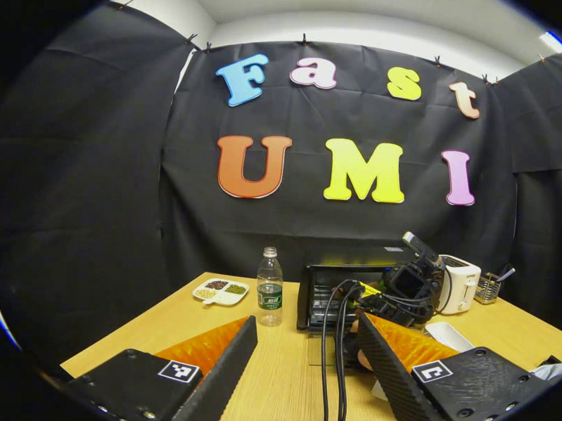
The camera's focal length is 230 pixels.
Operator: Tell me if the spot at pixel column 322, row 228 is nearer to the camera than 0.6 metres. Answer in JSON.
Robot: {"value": false}
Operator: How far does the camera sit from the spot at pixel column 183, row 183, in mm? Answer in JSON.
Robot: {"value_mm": 872}
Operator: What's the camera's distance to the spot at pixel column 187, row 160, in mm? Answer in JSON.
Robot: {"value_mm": 868}
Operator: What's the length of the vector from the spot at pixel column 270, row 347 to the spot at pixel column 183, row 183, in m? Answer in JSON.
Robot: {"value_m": 0.765}
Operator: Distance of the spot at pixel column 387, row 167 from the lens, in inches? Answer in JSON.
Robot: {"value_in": 32.5}
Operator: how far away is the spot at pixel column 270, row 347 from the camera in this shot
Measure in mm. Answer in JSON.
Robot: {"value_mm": 378}
